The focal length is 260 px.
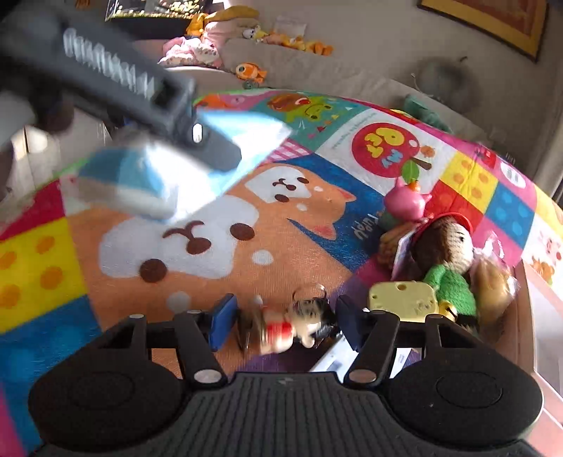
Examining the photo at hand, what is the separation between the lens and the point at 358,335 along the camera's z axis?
3.78 inches

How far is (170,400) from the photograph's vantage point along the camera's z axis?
0.147 ft

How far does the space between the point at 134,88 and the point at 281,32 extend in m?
1.969

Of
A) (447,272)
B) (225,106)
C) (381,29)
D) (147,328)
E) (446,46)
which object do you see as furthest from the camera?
(381,29)

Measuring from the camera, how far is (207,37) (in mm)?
1574

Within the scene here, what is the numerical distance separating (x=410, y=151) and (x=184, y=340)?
0.460 m

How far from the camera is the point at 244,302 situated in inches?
7.12

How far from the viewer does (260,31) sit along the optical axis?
151.0 cm

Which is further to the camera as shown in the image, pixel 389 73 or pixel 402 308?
pixel 389 73

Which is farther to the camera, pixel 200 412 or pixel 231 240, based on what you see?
pixel 231 240

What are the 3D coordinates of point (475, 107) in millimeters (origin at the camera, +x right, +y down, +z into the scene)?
(892, -612, 874)

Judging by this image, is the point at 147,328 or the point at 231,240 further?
the point at 231,240

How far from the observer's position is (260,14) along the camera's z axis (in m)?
1.480

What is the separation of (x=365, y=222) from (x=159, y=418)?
0.301 meters

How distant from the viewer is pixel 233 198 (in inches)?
10.76

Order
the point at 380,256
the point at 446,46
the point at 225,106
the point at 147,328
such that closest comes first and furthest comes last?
the point at 147,328
the point at 380,256
the point at 225,106
the point at 446,46

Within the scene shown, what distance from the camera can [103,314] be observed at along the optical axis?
0.137 metres

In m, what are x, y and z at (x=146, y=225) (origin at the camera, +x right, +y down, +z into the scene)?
(-0.122, -0.011, 0.208)

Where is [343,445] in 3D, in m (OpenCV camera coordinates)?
(0.011, 0.038, 0.036)

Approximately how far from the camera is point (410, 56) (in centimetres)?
99.8

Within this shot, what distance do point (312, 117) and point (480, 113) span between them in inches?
40.17

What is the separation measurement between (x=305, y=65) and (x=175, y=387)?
154.6 centimetres

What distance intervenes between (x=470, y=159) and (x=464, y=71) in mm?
951
